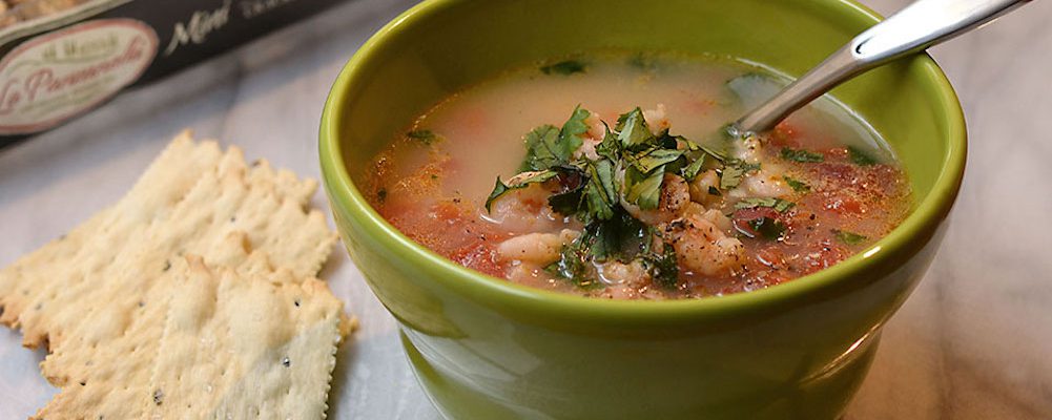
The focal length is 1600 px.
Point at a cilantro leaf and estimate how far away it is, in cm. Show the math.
Position in the image: (517, 184)
Endpoints: (486, 198), (556, 171)
Size in pixels = √((556 − 486)² + (198 − 171)²) = 75 px
Real size ≈ 1.5 cm
Depth = focal length × real size / size in pixels = 1600 × 1.5 / 75 = 32.0 cm
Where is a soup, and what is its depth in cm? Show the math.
Position in the image: (638, 180)
Endpoints: (376, 171), (907, 188)
Size in pixels = √((907 − 376)² + (188 − 171)²) = 531 px
Real size ≈ 10.4 cm
Depth = focal length × real size / size in pixels = 1600 × 10.4 / 531 = 31.3 cm
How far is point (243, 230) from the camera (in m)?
0.383
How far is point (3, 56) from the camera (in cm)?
41.2
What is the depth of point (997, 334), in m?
0.349
